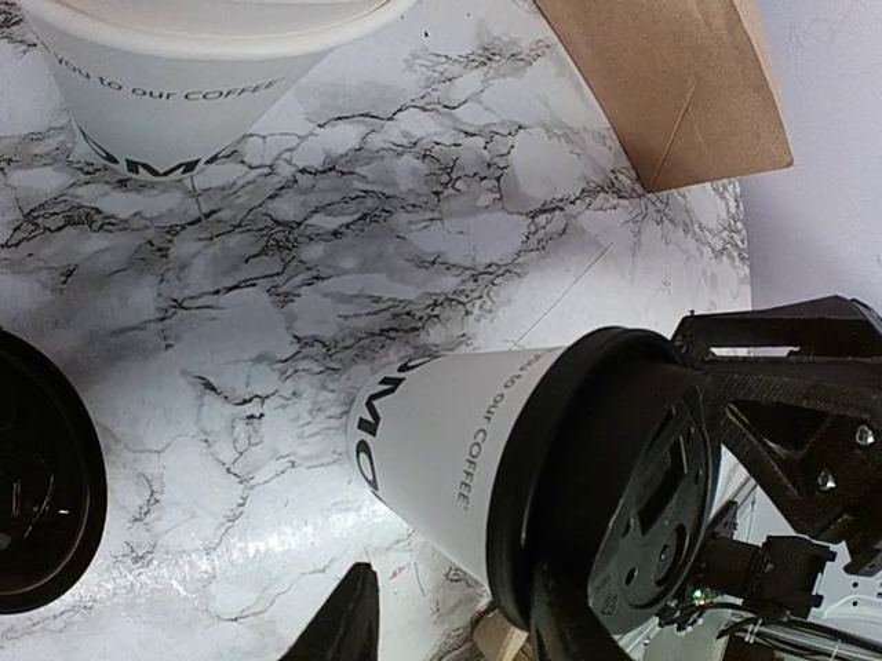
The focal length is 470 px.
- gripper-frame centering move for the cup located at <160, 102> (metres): left: 0.05, then up: 0.10
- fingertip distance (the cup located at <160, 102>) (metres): 0.11
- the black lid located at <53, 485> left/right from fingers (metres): left: 0.13
